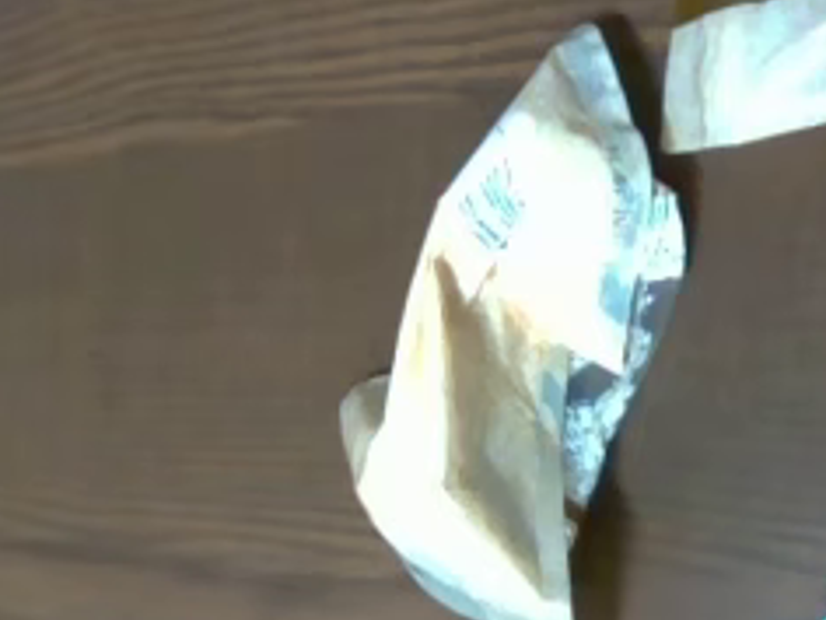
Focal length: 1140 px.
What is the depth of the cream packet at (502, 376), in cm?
39.8
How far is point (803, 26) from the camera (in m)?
0.344
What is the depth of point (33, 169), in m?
0.558
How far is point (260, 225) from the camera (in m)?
0.491
